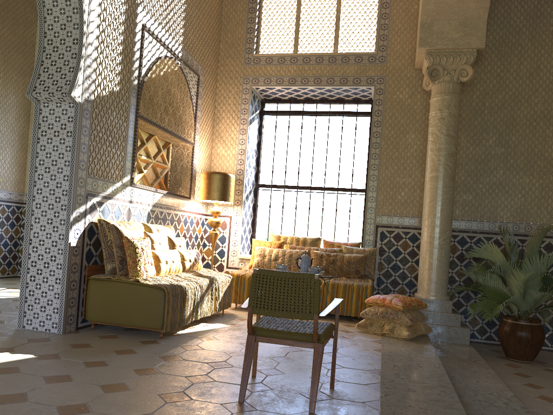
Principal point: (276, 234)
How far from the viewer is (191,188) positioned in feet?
33.6

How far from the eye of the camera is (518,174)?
9805mm

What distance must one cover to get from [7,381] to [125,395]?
1.14 meters

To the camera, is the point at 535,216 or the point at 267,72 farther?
the point at 267,72

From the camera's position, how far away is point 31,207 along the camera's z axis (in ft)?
21.4

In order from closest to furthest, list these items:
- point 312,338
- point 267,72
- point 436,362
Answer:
point 312,338
point 436,362
point 267,72

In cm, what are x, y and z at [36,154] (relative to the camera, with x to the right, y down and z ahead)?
(-327, -109, 654)

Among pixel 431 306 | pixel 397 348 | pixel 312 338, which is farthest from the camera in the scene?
pixel 431 306

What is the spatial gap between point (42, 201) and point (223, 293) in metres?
3.45

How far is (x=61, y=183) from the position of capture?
644cm

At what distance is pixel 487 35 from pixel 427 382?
790 centimetres

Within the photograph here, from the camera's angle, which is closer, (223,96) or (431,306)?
(431,306)

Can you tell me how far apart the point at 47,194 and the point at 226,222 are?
5.08 m

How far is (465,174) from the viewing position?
10034mm

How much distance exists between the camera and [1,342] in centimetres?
574

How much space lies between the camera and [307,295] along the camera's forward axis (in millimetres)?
4227

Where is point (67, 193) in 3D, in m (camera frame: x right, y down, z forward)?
(-2.79, -0.55, 6.39)

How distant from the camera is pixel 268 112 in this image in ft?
39.4

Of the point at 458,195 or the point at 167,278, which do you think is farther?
the point at 458,195

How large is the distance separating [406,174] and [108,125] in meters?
6.18

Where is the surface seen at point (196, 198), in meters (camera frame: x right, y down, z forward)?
(-1.77, -0.80, 10.61)

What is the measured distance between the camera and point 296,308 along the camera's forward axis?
4.24 metres

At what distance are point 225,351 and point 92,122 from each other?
3.69 metres
